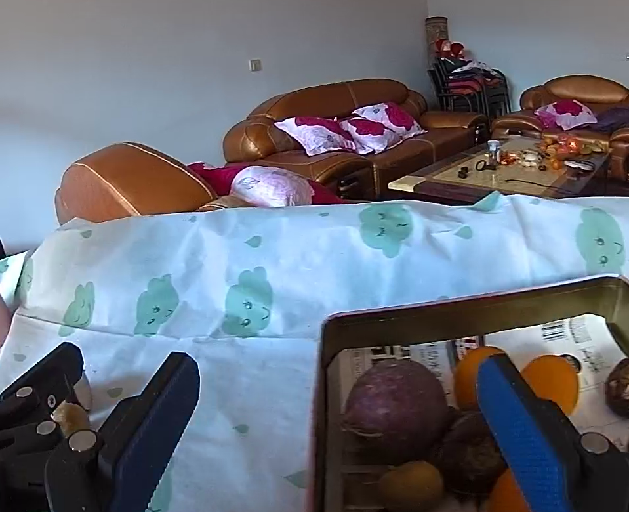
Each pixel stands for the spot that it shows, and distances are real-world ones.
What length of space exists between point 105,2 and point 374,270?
2562 mm

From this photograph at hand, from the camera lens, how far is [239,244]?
1.120 feet

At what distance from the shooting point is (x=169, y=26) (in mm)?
2191

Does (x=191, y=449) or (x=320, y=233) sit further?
(x=320, y=233)

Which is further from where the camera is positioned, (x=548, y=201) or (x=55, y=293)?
(x=55, y=293)

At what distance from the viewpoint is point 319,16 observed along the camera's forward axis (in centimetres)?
297.7

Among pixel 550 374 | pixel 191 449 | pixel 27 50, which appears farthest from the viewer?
pixel 27 50

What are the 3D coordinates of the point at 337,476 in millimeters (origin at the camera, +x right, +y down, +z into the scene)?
(10, 108, 177)

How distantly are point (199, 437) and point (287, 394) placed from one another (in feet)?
0.201

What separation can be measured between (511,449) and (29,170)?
247.2cm

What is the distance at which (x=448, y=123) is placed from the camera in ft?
10.577

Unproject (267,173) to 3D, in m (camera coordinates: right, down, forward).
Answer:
(-0.174, -0.299, 1.446)

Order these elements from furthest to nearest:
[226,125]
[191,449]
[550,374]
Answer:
[226,125]
[191,449]
[550,374]

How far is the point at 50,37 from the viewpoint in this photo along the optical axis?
5.566ft

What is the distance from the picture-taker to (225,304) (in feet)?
1.070

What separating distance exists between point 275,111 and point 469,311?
2.652 m

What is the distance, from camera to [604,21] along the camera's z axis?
267.3 centimetres

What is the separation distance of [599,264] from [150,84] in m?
2.572

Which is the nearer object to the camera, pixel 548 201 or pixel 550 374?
pixel 550 374

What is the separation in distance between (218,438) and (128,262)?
0.222m

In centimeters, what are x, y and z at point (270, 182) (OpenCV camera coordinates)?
(-15.5, -25.8, 139.5)

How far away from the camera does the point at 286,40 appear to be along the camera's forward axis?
282.7 cm

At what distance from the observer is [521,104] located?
3368mm
